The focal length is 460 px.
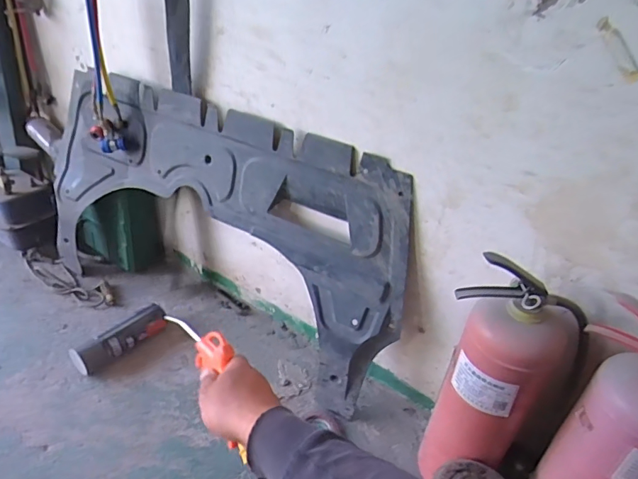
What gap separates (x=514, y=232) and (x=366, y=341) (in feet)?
1.027

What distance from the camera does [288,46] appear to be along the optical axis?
76.5 cm

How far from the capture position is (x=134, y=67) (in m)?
1.021

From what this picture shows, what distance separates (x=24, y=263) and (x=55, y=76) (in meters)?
0.505

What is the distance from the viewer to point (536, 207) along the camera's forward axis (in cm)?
64.3

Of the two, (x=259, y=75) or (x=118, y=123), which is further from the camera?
(x=118, y=123)

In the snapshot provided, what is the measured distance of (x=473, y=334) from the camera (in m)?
0.624

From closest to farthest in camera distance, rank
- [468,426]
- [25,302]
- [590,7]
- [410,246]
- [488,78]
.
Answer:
[590,7], [488,78], [468,426], [410,246], [25,302]

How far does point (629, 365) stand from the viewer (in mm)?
557

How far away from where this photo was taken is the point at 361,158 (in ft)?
2.510

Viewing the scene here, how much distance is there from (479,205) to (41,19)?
45.07 inches

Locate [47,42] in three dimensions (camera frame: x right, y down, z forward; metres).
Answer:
(-0.695, -0.506, 1.173)

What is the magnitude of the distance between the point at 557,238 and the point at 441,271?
190 millimetres

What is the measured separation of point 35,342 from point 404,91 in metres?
0.927

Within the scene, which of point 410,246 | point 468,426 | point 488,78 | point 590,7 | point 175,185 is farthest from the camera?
point 175,185

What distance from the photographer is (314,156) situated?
0.811 meters

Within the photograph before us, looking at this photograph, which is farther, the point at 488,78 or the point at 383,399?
the point at 383,399

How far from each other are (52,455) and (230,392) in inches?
21.19

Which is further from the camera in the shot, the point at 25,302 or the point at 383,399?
the point at 25,302

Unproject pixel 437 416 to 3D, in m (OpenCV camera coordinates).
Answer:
(0.201, 0.300, 0.774)

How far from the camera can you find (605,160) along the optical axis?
571 millimetres

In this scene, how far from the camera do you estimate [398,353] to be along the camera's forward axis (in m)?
0.911

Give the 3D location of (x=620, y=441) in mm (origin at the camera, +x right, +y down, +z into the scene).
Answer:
(362, 242, 550)
